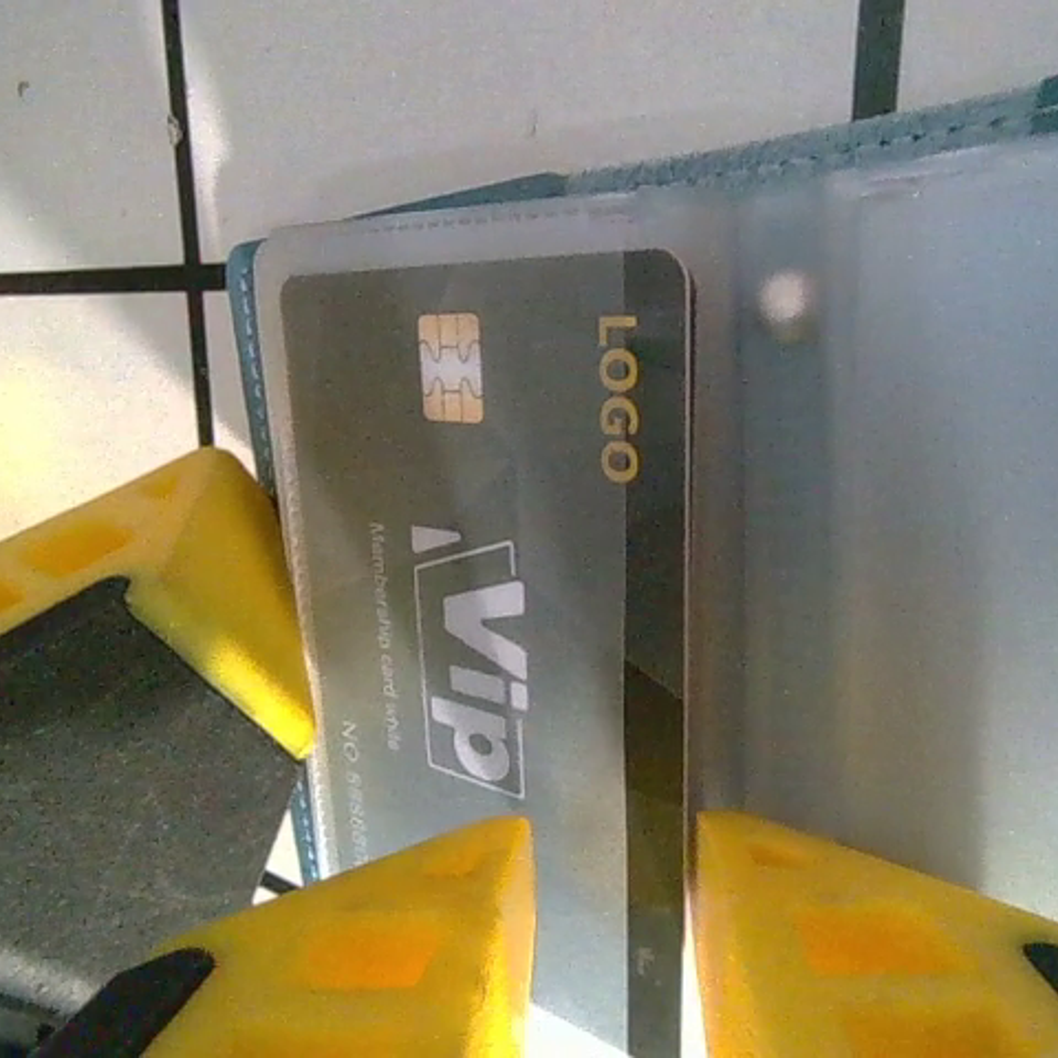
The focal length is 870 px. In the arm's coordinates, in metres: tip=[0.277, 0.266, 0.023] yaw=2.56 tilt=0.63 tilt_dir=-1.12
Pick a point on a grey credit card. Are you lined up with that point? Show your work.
Grey credit card: at (481, 618)
Going straight down, the gripper lands at: (616, 853)
Offset right in the picture ~ -0.015 m
Offset up in the picture ~ 0.025 m
Picture right, in the arm's axes = (cos(yaw), sin(yaw)) = (cos(2.56), sin(2.56)) = (-0.836, 0.549)
Picture up, in the arm's axes = (-sin(yaw), cos(yaw)) = (-0.549, -0.836)
Move = offset right * picture right + offset up * picture up = -0.015 * (-0.836, 0.549) + 0.025 * (-0.549, -0.836) = (-0.001, -0.029) m
Goal = tip + move = (0.277, 0.266) + (-0.001, -0.029) = (0.276, 0.237) m
Length of the move = sqrt((-0.001)**2 + (-0.029)**2) = 0.029 m
Lined up (within 0.02 m)? 0.029 >= 0.02, so no
